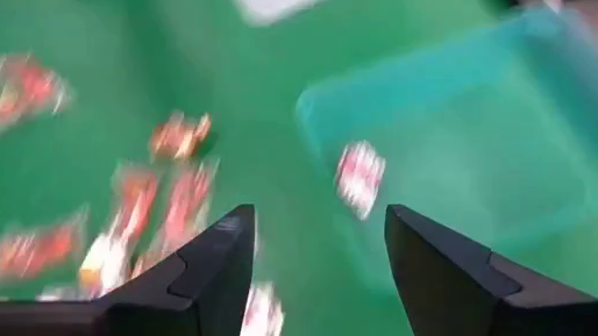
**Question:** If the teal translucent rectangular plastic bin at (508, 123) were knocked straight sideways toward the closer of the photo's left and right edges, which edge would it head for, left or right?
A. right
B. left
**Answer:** A

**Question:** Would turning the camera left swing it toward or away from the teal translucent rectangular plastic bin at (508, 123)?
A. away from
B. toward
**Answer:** A

